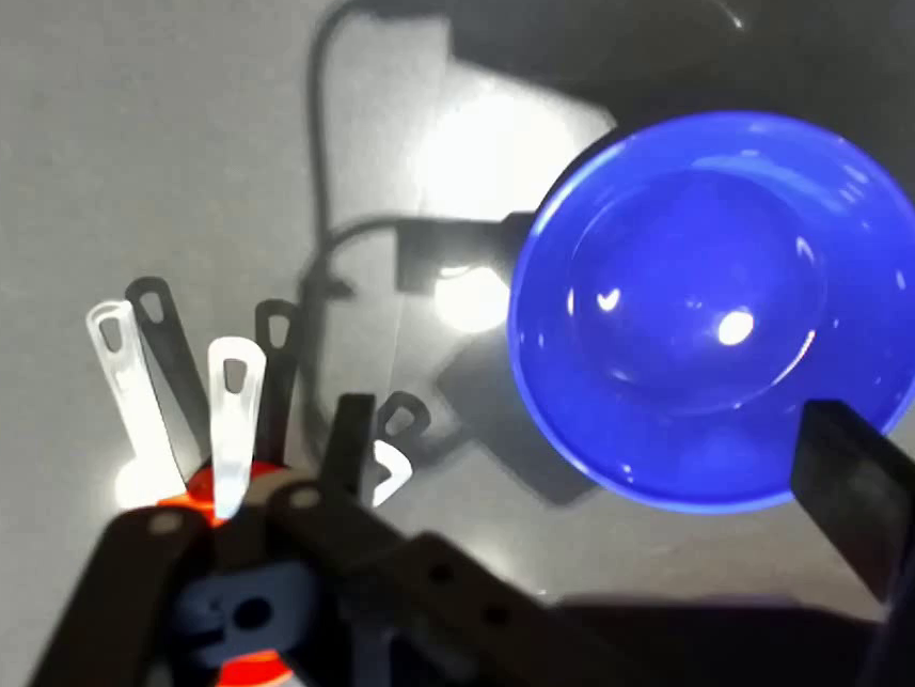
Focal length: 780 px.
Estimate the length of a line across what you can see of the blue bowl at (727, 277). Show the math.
True span ~ 13.9 cm
Opposite edges: (541, 430), (897, 184)
Span in the image = sqrt((897 - 541)**2 + (430 - 184)**2) = 433 px
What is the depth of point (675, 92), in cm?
28.8
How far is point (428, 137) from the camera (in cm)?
30.6
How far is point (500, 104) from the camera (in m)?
0.298
